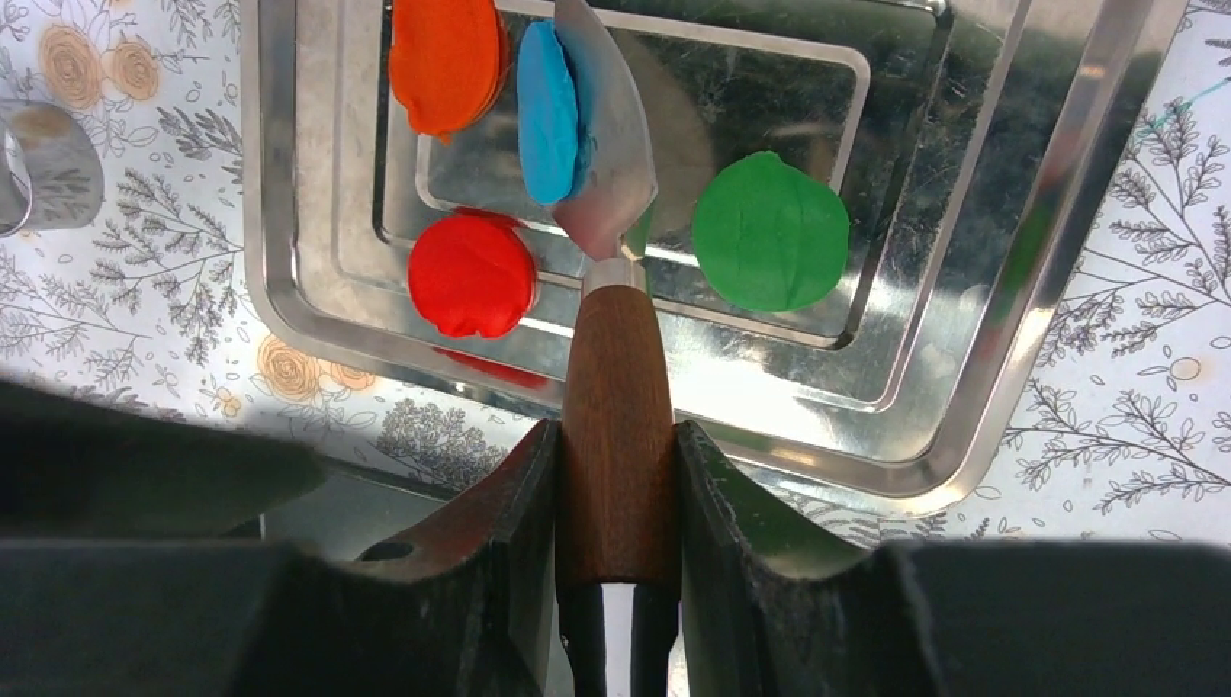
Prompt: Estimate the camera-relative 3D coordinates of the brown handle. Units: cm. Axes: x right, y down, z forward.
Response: (-0.1, 2.9, 11.4)

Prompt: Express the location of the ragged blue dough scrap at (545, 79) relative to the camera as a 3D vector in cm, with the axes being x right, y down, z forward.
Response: (-2.6, -9.4, 21.3)

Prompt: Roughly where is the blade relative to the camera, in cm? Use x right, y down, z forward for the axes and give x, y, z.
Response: (-0.7, -5.0, 21.8)

